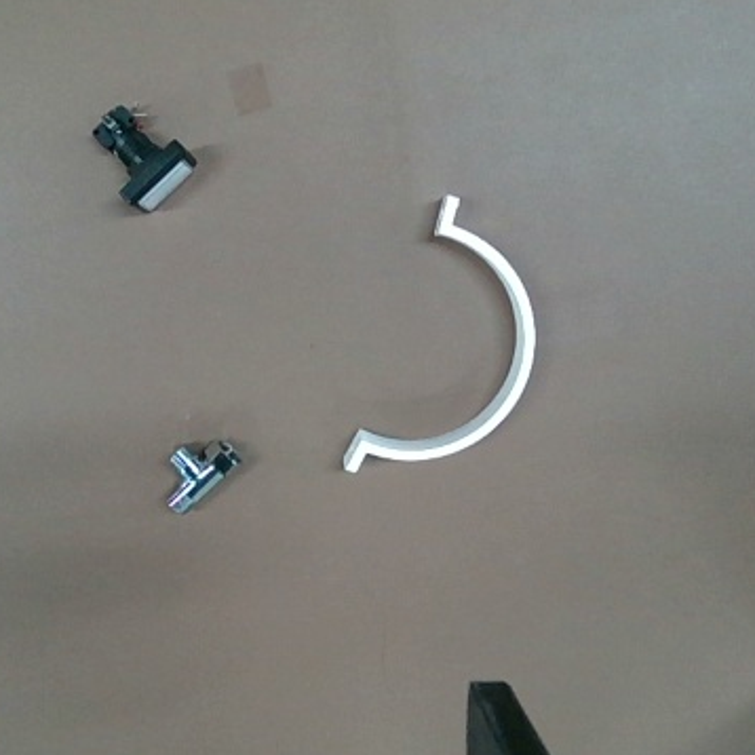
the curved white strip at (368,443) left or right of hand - right
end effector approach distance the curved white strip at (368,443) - 39.5 cm
